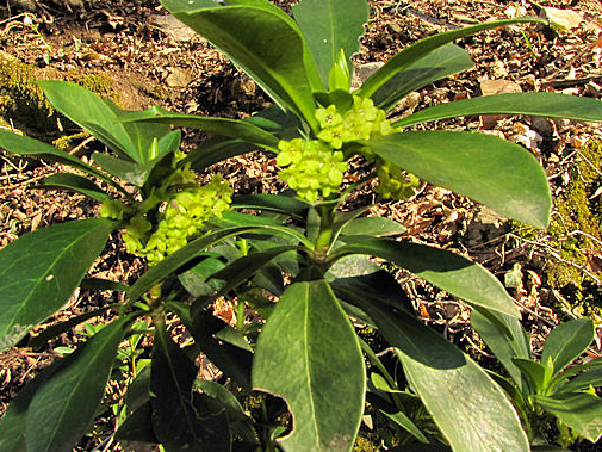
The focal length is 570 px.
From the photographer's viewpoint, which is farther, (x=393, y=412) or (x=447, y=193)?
(x=447, y=193)

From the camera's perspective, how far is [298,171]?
2.71 ft

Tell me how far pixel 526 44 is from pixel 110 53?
220 centimetres

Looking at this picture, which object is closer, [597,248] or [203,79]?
[597,248]

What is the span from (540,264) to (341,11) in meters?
1.36

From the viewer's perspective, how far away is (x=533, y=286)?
2029mm

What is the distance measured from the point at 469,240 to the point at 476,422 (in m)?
1.30

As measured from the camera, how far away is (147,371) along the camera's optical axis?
4.84 feet

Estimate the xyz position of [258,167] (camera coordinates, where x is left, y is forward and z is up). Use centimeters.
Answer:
(19, 255, 26)

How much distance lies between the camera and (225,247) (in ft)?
4.15

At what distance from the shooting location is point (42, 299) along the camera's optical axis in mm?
846

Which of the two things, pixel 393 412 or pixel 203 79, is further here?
pixel 203 79

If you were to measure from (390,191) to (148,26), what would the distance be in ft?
9.17

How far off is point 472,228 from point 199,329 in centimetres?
133

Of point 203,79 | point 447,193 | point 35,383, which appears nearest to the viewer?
point 35,383

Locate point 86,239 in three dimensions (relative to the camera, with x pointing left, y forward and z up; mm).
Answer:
(358, 975, -20)

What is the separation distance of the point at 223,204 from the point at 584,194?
5.79 ft

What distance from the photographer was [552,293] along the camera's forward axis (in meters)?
2.00

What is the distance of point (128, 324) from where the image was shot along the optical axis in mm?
1164

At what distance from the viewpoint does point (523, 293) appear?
2.02 metres

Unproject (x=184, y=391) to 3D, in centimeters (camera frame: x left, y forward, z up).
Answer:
(22, 111, -31)

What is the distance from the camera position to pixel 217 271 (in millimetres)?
1131

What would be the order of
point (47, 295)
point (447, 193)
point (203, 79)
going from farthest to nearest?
point (203, 79) > point (447, 193) > point (47, 295)
